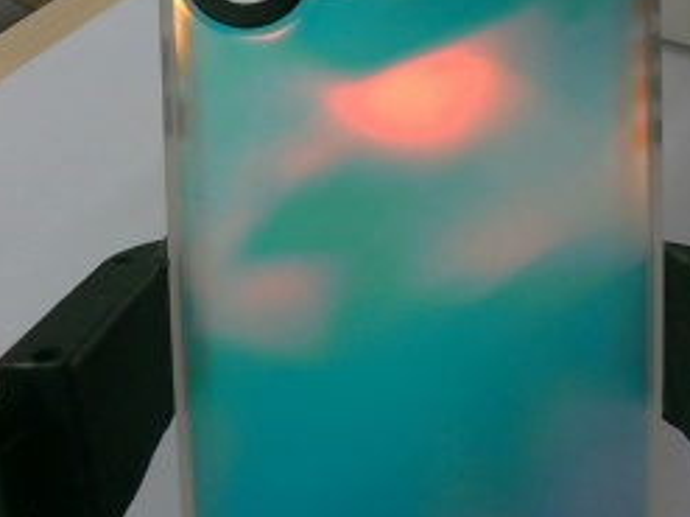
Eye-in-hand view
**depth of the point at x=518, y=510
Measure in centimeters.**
8.0 cm

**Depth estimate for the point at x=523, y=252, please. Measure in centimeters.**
7.5 cm

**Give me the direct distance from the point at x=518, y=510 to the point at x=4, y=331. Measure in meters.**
0.224 m

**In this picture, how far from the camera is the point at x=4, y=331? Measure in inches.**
9.5 in

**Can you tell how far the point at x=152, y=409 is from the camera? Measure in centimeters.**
8.3 cm

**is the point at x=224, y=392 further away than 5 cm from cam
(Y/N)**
Y

